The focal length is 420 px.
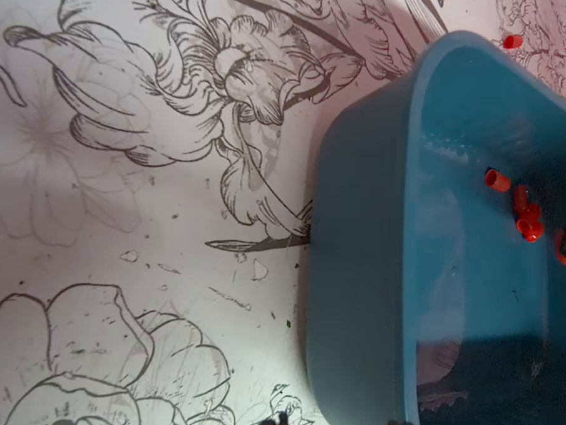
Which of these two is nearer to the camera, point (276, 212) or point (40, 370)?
point (40, 370)

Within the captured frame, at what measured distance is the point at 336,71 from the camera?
0.202 metres

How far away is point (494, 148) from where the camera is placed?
0.242 metres

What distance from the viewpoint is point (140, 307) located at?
0.475 ft

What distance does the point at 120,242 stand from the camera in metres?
0.143

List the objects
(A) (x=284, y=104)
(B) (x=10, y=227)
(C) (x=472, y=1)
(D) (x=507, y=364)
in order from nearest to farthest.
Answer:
(B) (x=10, y=227), (A) (x=284, y=104), (D) (x=507, y=364), (C) (x=472, y=1)

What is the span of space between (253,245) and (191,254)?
0.082 feet

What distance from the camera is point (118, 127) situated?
14.6cm

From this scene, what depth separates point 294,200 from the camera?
0.182 metres

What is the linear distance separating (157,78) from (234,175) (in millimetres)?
41

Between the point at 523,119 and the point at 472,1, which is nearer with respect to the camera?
the point at 523,119

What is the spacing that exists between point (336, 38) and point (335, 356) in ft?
0.456

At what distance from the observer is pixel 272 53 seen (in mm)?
182

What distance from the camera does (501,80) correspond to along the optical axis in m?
0.175

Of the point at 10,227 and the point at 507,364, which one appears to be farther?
the point at 507,364

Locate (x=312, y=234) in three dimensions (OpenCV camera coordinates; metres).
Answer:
(0.013, 0.008, 0.176)

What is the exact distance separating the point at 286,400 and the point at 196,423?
0.037 m

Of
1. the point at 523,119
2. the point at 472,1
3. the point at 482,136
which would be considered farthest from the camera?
the point at 472,1

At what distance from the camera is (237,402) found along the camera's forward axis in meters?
0.161

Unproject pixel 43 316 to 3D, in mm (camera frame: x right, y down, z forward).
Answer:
(-66, 27, 131)

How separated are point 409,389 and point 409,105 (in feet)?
0.257

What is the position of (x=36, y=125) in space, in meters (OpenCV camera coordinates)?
(-0.070, -0.024, 0.133)

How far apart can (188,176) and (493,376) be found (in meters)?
0.218
